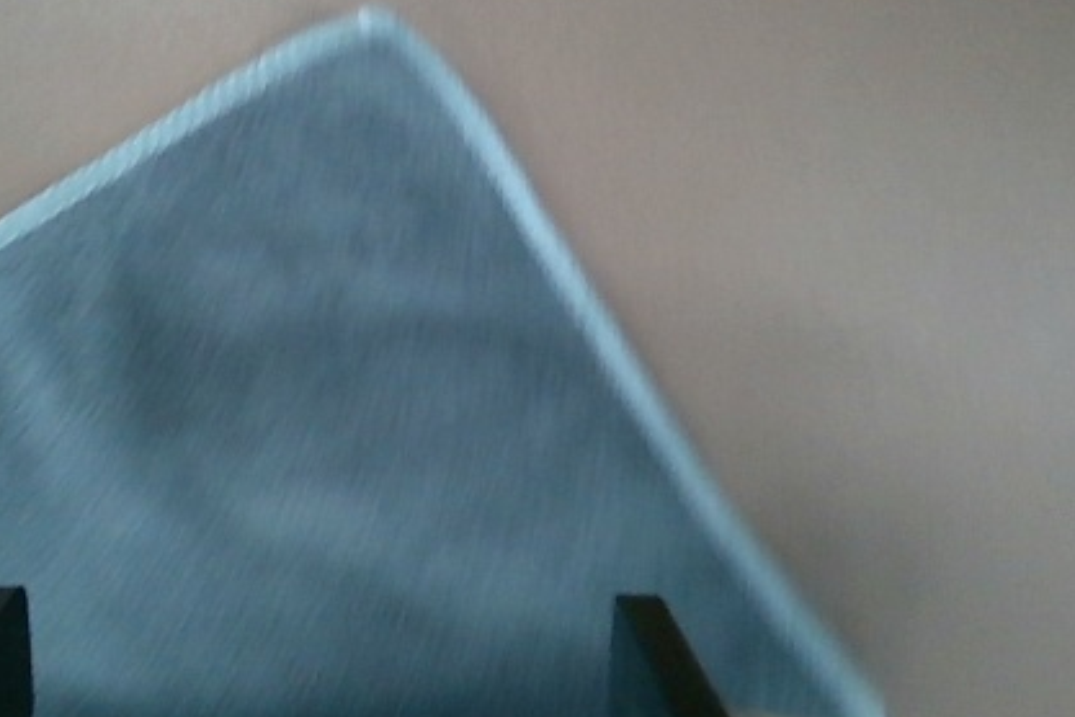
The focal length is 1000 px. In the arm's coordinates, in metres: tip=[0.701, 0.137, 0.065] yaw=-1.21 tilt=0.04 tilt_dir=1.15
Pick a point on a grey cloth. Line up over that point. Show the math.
Grey cloth: at (313, 444)
Where the gripper would land: (355, 488)
Offset right in the picture ≈ -0.009 m
Offset up in the picture ≈ 0.010 m
Picture right, in the arm's axes = (cos(yaw), sin(yaw)) = (cos(-1.21), sin(-1.21)) = (0.353, -0.936)
Picture up, in the arm's axes = (-sin(yaw), cos(yaw)) = (0.936, 0.353)
Move = offset right * picture right + offset up * picture up = -0.009 * (0.353, -0.936) + 0.010 * (0.936, 0.353) = (0.006, 0.012) m
Target = tip + move = (0.701, 0.137) + (0.006, 0.012) = (0.707, 0.149) m
Length of the move = sqrt(0.006^2 + 0.012^2) = 0.013 m
Already lined up (within 0.02 m)? 0.013 < 0.02, so yes
